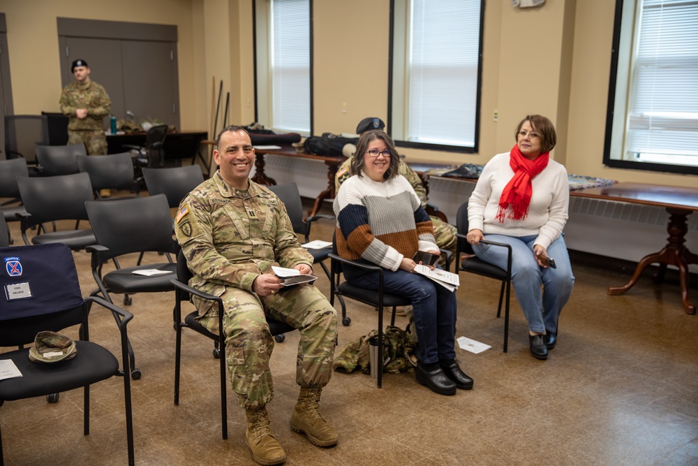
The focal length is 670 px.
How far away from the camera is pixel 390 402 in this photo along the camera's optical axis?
3.09 metres

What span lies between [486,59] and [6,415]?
16.4ft

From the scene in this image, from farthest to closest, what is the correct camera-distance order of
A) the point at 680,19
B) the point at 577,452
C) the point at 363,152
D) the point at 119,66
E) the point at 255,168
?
the point at 119,66, the point at 255,168, the point at 680,19, the point at 363,152, the point at 577,452

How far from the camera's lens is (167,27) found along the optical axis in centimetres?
988

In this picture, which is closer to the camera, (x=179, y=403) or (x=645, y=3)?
(x=179, y=403)

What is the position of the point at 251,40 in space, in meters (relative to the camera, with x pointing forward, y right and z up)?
(9.21, -1.34, 2.65)

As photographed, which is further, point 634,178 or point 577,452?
point 634,178

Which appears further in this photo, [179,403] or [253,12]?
[253,12]

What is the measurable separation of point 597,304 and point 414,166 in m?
2.28

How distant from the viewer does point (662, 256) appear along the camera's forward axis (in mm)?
4703

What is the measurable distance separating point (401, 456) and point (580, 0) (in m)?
4.26

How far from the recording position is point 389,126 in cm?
728

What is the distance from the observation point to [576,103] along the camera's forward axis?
5.58 metres

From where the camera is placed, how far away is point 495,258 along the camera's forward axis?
368 centimetres

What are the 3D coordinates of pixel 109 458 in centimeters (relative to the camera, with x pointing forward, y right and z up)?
(258, -92, -87)

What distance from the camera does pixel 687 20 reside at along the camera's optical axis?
16.4 ft

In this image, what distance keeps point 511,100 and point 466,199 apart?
1038mm

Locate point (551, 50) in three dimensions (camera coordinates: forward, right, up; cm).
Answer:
(543, 165, 148)

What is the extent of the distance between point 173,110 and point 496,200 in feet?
24.3

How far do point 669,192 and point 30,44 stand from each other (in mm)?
7854

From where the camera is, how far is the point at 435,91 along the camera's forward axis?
6.93 meters

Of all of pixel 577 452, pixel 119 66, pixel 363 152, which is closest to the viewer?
pixel 577 452

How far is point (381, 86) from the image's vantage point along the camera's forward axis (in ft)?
24.0
